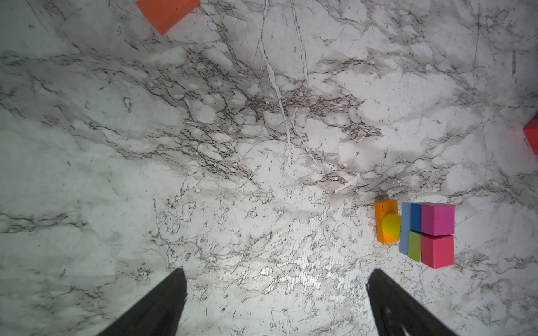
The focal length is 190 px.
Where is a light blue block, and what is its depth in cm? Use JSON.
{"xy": [406, 205], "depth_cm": 23.8}
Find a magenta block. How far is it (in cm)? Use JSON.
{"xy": [438, 216], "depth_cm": 20.2}
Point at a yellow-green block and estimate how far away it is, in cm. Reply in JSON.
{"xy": [413, 253], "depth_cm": 22.4}
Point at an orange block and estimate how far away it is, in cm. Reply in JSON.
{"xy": [163, 13], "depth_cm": 20.7}
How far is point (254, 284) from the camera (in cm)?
24.9
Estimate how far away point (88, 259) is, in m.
0.21
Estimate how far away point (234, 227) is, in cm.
24.2
